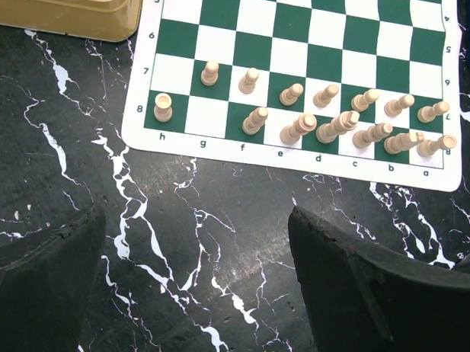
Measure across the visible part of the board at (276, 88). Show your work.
Real size: about 33.8 cm
Edge pixels: (128, 88), (458, 88)
Size in the image = 458 - 128 = 330 px
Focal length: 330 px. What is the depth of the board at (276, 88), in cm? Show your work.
Depth = focal length * real size / size in the image = 330 * 33.8 / 330 = 33.8 cm
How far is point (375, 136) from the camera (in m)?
0.29
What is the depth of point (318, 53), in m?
0.33
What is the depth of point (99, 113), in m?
0.30
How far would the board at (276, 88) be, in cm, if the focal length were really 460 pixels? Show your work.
Depth = focal length * real size / size in the image = 460 * 33.8 / 330 = 47.1 cm
